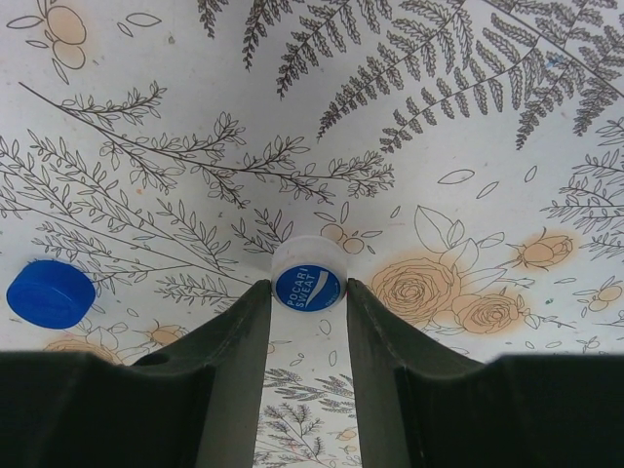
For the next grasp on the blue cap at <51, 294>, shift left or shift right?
Left
